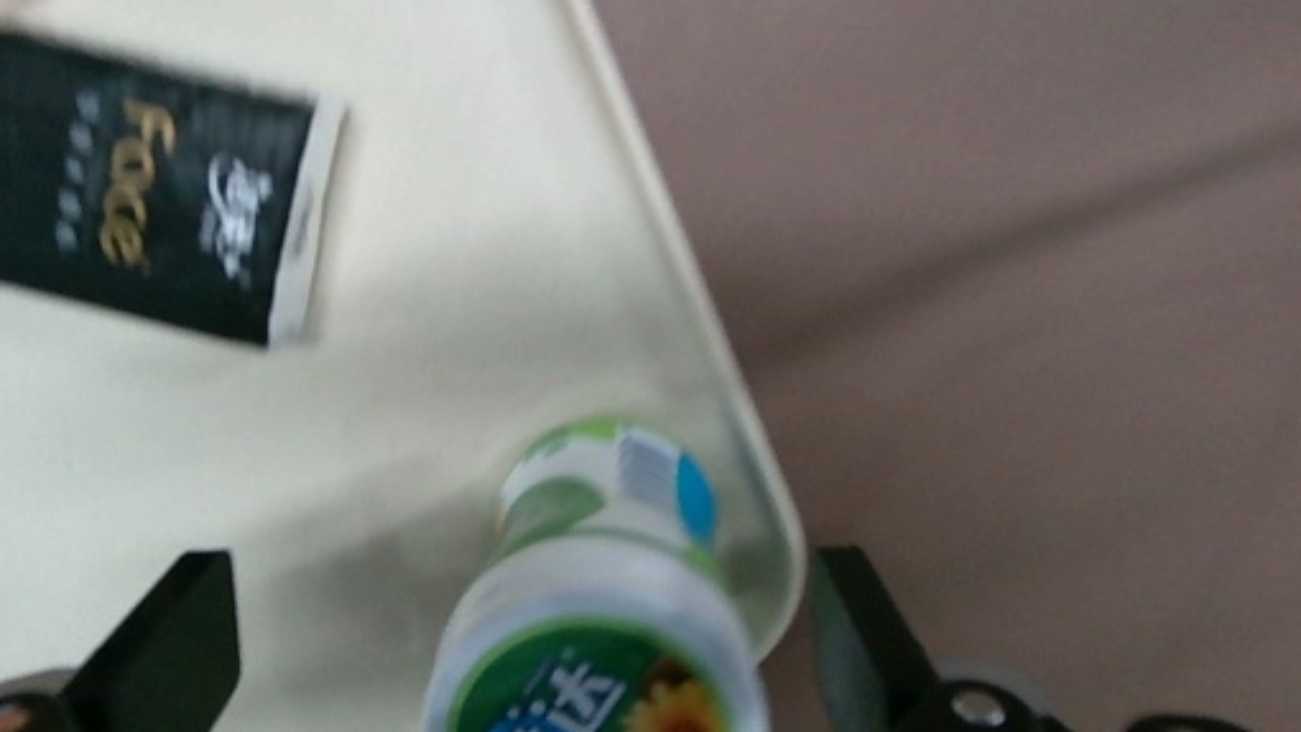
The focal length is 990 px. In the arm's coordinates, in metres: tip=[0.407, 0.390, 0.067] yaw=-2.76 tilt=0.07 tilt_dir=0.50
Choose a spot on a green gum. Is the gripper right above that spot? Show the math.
Green gum: at (598, 677)
Where the gripper would land: (533, 558)
Offset right in the image ≈ 0.011 m
Offset up in the image ≈ -0.016 m
Image right, in the arm's axes = (cos(yaw), sin(yaw)) = (cos(-2.76), sin(-2.76)) = (-0.928, -0.372)
Image up, in the arm's axes = (-sin(yaw), cos(yaw)) = (0.372, -0.928)
Move = offset right × image right + offset up × image up = 0.011 × (-0.928, -0.372) + (-0.016) × (0.372, -0.928) = (-0.016, 0.011) m
Target = tip + move = (0.407, 0.390) + (-0.016, 0.011) = (0.391, 0.401) m
Length of the move = √((-0.016)² + 0.011²) = 0.019 m
Lined up (within 0.02 m)? 0.019 < 0.02, so yes
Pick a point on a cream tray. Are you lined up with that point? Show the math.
Cream tray: at (149, 450)
Where the gripper would land: (533, 558)
Offset right in the image ≈ -0.103 m
Offset up in the image ≈ -0.012 m, ignoring height (the point only appears above the landing spot because of the viewpoint)
Image right, in the arm's axes = (cos(yaw), sin(yaw)) = (cos(-2.76), sin(-2.76)) = (-0.928, -0.372)
Image up, in the arm's axes = (-sin(yaw), cos(yaw)) = (0.372, -0.928)
Move = offset right × image right + offset up × image up = -0.103 × (-0.928, -0.372) + (-0.012) × (0.372, -0.928) = (0.091, 0.049) m
Target = tip + move = (0.407, 0.390) + (0.091, 0.049) = (0.498, 0.439) m
Length of the move = √(0.091² + 0.049²) = 0.103 m
Lined up (within 0.02 m)? 0.103 ≥ 0.02, so no
